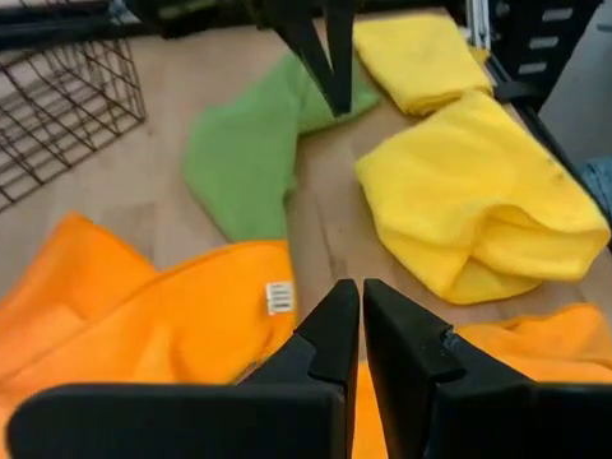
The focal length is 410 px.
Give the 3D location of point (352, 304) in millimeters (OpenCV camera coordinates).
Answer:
(10, 16, 88)

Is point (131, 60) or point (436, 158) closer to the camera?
point (436, 158)

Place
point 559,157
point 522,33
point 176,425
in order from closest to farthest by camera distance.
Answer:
point 176,425
point 559,157
point 522,33

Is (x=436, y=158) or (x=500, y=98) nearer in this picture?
(x=436, y=158)

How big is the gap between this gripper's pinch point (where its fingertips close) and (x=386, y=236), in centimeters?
22.4

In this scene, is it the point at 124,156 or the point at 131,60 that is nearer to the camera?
the point at 124,156

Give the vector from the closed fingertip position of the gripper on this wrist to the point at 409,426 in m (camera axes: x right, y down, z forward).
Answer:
(0.003, 0.013, -0.041)

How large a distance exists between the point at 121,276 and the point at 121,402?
31.8cm

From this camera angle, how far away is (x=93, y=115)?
1.491 ft

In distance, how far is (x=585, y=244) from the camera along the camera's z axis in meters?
0.290

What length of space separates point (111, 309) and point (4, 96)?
1.210 ft

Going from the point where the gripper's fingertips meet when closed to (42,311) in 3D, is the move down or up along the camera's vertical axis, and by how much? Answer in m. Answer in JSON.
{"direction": "down", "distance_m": 0.039}

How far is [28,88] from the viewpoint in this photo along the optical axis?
0.487 m

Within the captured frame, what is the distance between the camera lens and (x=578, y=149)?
156.3 cm

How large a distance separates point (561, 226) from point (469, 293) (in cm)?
8.0

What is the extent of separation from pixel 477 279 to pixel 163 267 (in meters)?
0.250

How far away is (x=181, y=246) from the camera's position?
352mm

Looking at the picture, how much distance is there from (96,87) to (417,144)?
378mm

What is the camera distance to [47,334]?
301mm

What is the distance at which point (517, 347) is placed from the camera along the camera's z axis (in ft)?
0.809

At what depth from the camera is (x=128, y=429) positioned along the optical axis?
0.116ft

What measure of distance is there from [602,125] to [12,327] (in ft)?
6.639

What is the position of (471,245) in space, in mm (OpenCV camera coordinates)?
(122, 12, 301)

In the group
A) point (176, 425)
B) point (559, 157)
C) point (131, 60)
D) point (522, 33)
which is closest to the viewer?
point (176, 425)

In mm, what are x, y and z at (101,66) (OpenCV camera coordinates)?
(-248, -197, 508)

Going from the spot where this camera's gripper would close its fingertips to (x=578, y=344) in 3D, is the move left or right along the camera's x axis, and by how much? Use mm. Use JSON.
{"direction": "right", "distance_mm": 160}

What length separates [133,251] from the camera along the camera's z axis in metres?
0.330
